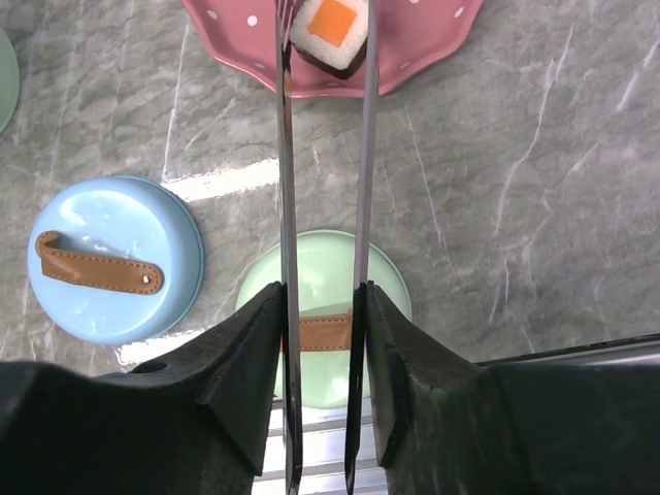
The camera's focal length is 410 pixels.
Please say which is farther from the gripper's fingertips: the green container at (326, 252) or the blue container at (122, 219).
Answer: blue container
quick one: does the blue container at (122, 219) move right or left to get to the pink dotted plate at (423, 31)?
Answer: right
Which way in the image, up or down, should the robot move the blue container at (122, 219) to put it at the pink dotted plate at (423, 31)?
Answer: up
